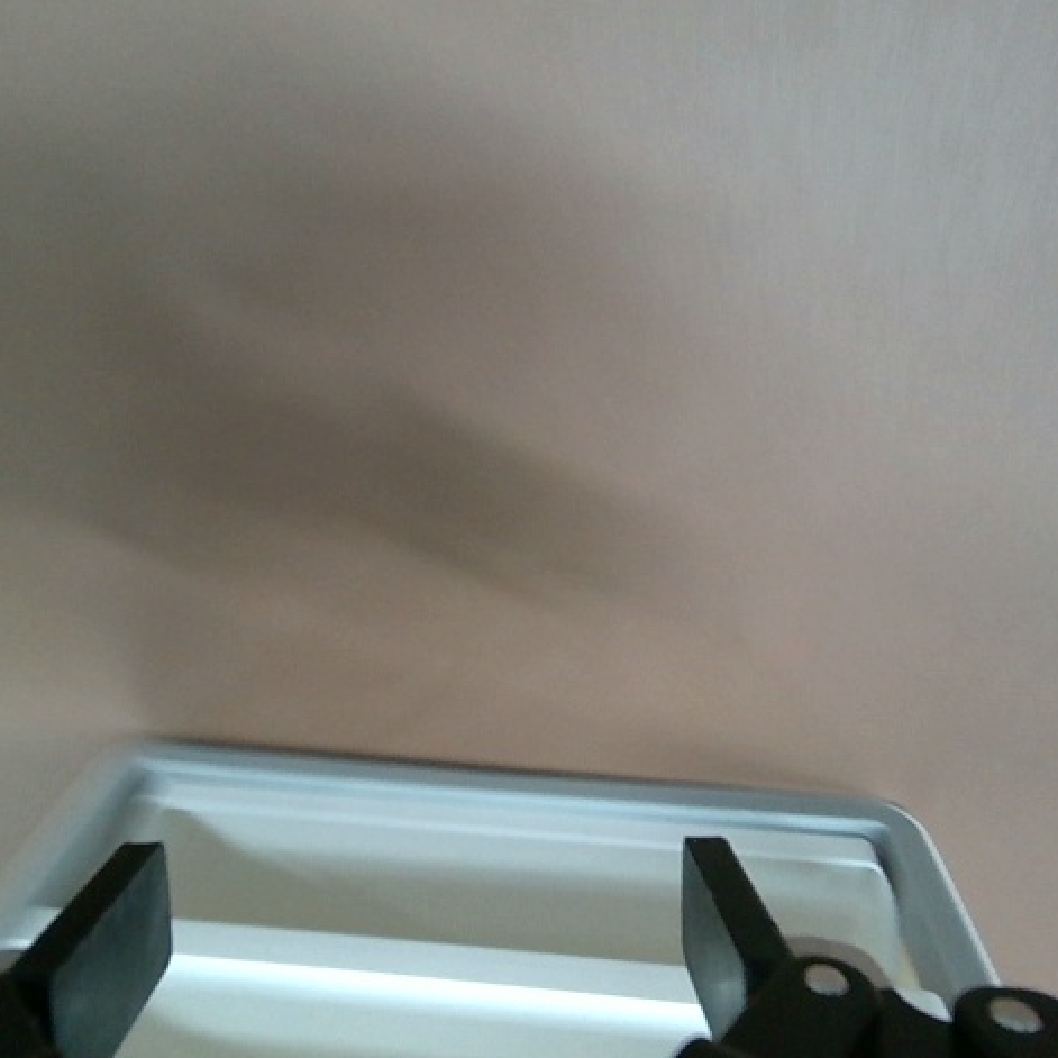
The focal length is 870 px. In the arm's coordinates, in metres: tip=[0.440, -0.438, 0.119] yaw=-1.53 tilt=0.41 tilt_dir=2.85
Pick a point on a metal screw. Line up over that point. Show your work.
Metal screw: pixel (1009, 1011)
Going straight down, the gripper lands at: (506, 541)
Offset right in the image: about 0.077 m
Offset up in the image: about 0.038 m (as if seen from straight overhead; perspective puts the point's pixel below the landing spot)
Image right, in the arm's axes = (cos(yaw), sin(yaw)) = (cos(-1.53), sin(-1.53)) = (0.041, -0.999)
Image up, in the arm's axes = (-sin(yaw), cos(yaw)) = (0.999, 0.041)
Move = offset right * image right + offset up * image up = 0.077 * (0.041, -0.999) + 0.038 * (0.999, 0.041) = (0.041, -0.075) m
Goal = tip + move = (0.440, -0.438) + (0.041, -0.075) = (0.481, -0.513) m
Length of the move = sqrt(0.041^2 + (-0.075)^2) = 0.085 m
Lined up to begin with (within 0.02 m)? 0.085 >= 0.02, so no
